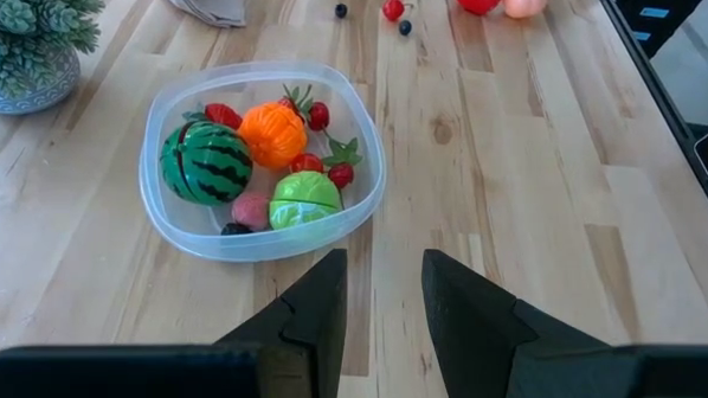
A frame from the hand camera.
Question: Is the distance from the camera to pixel (445, 309) smaller than the distance from the camera to pixel (491, 11)? Answer yes or no.
Answer: Yes.

Question: what depth is pixel (468, 70) at
Answer: 42.0 centimeters.

Question: Estimate the distance from the camera to pixel (44, 282).
Answer: 25.9 centimeters.

Question: For my depth test, please say which of pixel (32, 38) and pixel (145, 51) is the farther object.
Answer: Pixel (145, 51).

Question: the depth at pixel (529, 61)?
Answer: 43.9 centimeters.

